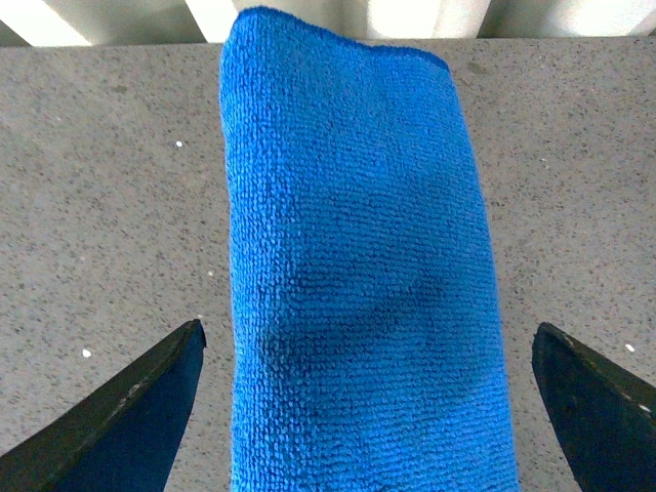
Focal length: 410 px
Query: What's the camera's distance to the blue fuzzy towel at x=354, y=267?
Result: About 131 millimeters
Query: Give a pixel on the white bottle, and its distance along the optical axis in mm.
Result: Not in view
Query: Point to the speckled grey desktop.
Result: x=104, y=205
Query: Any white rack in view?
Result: No
